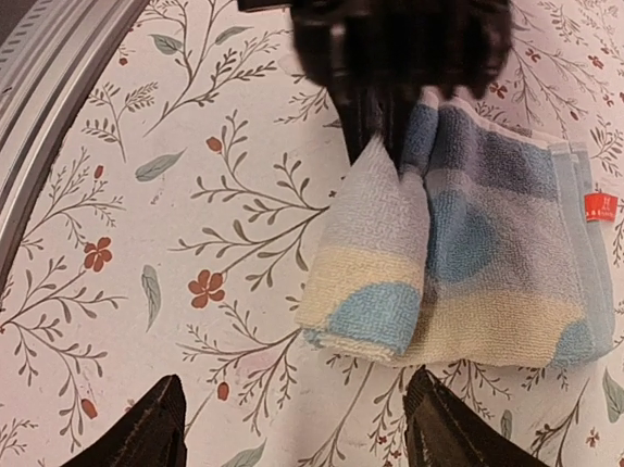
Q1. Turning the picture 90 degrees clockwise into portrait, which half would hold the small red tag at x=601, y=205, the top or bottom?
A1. bottom

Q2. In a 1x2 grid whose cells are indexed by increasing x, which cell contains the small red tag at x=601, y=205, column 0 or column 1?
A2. column 1

